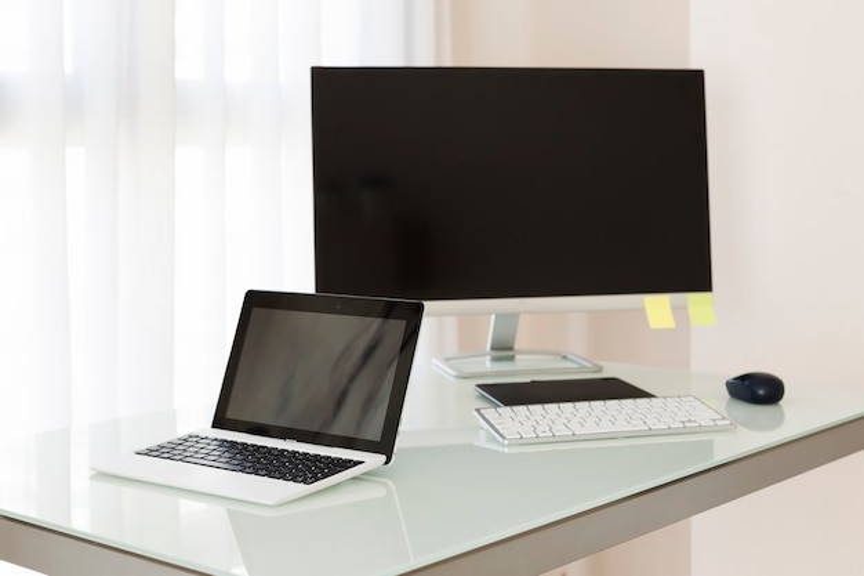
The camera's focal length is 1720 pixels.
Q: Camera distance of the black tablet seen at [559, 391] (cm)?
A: Roughly 197.6 centimeters
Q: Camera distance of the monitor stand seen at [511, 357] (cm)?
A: Roughly 224.4 centimeters
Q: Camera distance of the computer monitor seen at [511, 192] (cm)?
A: Roughly 214.7 centimeters
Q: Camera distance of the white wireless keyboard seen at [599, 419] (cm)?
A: Roughly 179.7 centimeters
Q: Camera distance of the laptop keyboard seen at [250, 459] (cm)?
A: Roughly 162.2 centimeters
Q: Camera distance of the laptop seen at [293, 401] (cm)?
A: Roughly 171.4 centimeters
